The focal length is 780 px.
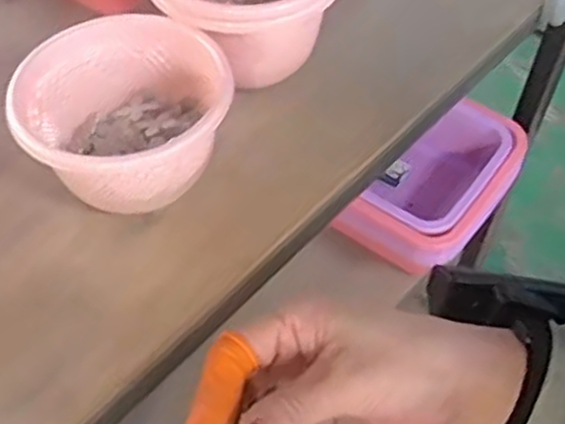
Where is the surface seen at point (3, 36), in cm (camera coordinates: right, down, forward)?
(-25.2, -15.8, 69.6)

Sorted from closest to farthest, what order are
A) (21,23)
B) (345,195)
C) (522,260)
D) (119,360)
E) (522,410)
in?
1. (522,410)
2. (119,360)
3. (345,195)
4. (21,23)
5. (522,260)

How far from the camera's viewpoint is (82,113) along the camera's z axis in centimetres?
60.2

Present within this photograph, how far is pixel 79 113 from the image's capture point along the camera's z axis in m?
0.600

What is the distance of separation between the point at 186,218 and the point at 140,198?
5.0cm

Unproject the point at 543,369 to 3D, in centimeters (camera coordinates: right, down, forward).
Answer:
(11.5, 6.9, 35.0)

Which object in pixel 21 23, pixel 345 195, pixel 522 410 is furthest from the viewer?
pixel 21 23

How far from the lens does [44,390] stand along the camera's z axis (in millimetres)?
483

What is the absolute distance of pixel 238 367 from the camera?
1.052 ft

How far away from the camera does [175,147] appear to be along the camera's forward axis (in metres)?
0.520

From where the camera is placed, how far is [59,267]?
547 millimetres

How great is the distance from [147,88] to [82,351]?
221 millimetres

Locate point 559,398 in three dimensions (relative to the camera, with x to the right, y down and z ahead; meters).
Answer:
(0.121, 0.081, 0.348)

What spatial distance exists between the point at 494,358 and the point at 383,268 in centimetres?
67.6

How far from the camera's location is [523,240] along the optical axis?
176.4cm

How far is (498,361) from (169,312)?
25.0 centimetres

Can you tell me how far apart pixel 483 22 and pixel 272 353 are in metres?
0.512

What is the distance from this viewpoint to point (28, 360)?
1.637 feet

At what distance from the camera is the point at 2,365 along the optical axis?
1.636 ft

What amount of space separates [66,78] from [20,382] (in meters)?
0.225

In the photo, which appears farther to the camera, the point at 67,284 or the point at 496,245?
the point at 496,245

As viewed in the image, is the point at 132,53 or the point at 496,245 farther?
the point at 496,245

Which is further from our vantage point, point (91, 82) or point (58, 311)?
point (91, 82)
